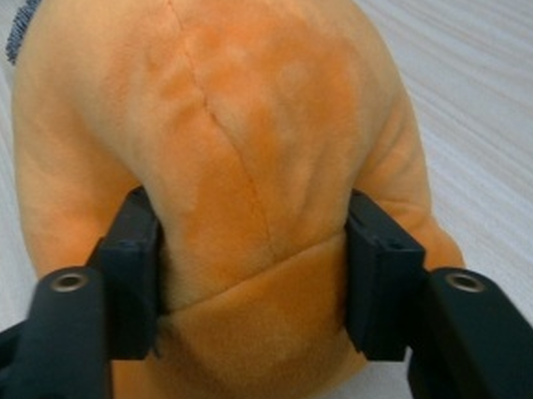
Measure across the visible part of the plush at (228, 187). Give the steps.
Actual size ~ 11.1 cm
Endpoints: (17, 187), (428, 187)
Apparent size = 428 - 17 = 411 px
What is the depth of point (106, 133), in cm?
8.5
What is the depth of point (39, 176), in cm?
9.8
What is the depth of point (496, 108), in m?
0.176
